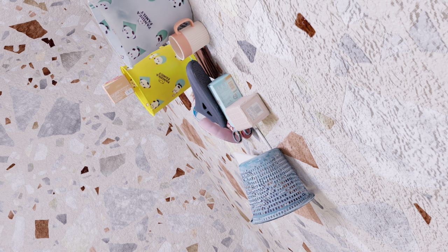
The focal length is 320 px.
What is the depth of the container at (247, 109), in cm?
99.6
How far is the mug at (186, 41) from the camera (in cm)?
100.4
